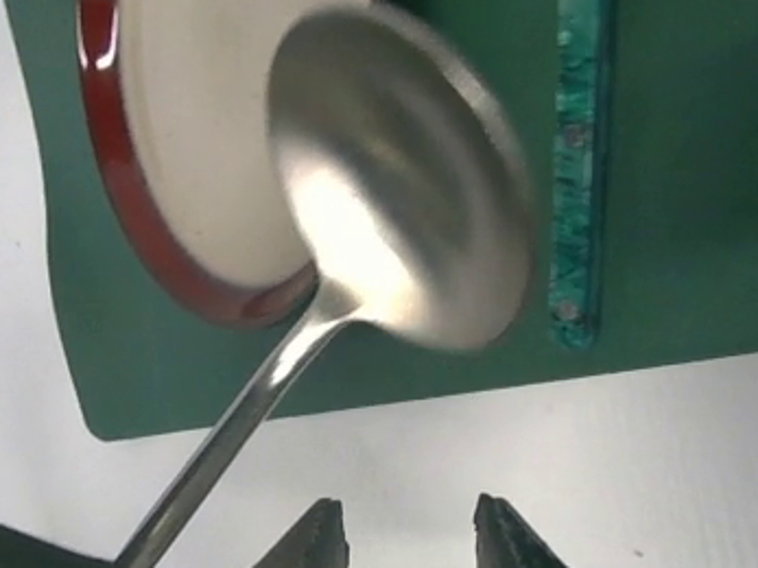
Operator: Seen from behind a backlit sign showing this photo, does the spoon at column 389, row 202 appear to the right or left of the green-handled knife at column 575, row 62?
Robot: right
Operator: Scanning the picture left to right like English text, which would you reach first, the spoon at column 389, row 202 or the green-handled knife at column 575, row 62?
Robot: the spoon
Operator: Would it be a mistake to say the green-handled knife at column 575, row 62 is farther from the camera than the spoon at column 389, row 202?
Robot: no
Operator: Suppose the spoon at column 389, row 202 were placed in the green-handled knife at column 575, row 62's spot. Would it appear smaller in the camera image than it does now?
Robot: yes
